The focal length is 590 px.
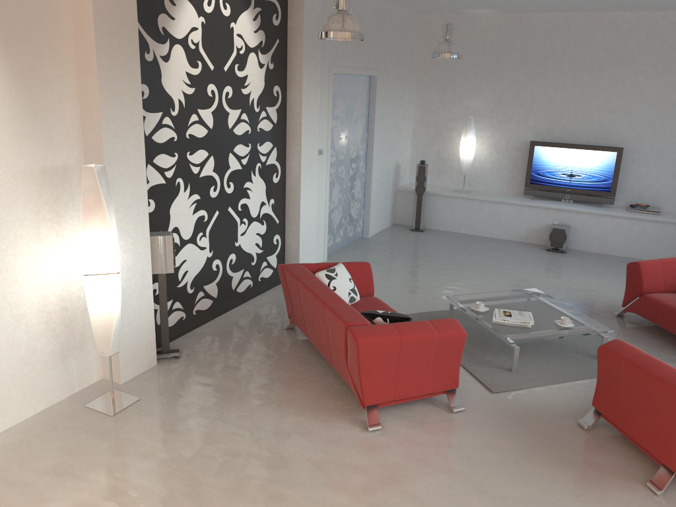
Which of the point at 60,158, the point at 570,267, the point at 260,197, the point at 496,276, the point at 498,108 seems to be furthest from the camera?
the point at 498,108

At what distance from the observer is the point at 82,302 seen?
4.44 meters

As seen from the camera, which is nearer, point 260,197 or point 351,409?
point 351,409

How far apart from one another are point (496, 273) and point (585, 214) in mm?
2172

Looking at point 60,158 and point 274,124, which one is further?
point 274,124

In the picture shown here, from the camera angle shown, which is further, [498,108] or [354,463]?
[498,108]

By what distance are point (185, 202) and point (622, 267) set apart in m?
6.18

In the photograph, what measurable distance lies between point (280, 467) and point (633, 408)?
2379 millimetres

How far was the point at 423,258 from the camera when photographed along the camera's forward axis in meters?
8.33

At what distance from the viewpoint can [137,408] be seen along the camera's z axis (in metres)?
4.32

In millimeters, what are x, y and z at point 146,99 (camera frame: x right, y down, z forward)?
(-1531, -1235, 4690)

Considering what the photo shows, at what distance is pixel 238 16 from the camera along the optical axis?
18.2 feet

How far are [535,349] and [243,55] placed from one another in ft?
13.1

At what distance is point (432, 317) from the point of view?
620 cm

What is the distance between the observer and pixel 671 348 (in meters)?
5.68

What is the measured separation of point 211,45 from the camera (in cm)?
528

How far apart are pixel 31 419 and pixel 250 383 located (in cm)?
158

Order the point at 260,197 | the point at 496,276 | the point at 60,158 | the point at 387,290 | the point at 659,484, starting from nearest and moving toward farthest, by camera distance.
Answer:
the point at 659,484 < the point at 60,158 < the point at 260,197 < the point at 387,290 < the point at 496,276

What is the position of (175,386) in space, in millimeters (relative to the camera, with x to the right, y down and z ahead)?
(-1289, 1058, 4655)

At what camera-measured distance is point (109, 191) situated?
3996 mm

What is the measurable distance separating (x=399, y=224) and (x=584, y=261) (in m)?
3.13

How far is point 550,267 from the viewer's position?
26.7 ft

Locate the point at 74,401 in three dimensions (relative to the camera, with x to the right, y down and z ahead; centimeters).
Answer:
(-198, 111, 439)
